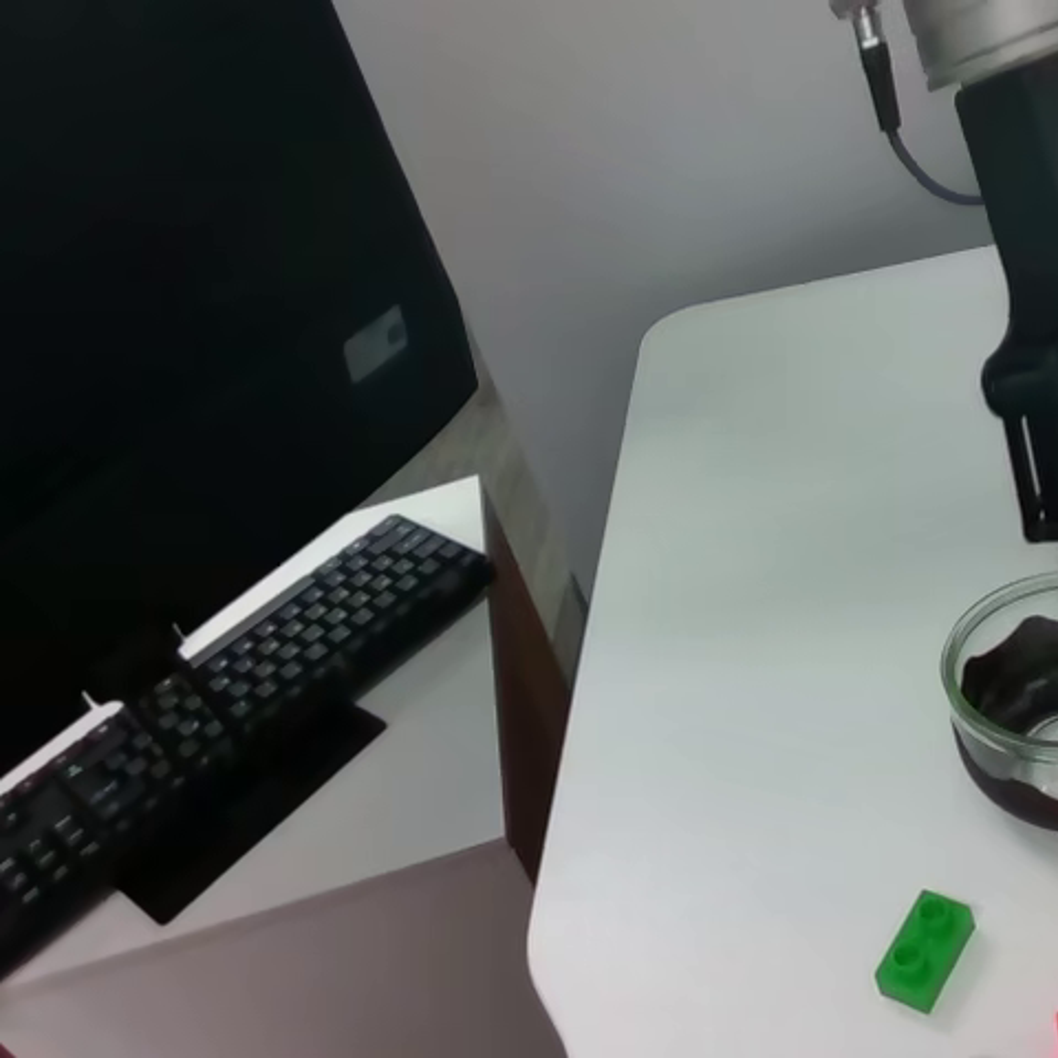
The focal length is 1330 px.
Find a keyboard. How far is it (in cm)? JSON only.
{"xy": [245, 684], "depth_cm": 83.6}
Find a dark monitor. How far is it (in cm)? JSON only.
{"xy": [177, 331], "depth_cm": 72.6}
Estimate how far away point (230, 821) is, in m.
0.774
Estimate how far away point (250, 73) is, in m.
0.719
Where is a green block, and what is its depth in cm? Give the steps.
Pixel: (926, 946)
Edge pixels: (897, 1001), (951, 900)
Span in pixels = √((951 - 897)² + (1001 - 900)²) = 115 px
Actual span ≈ 3.2 cm
Distance = focal length · actual span / span in pixels = 1330 · 3.2 / 115 = 37.0 cm
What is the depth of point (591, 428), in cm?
80.5
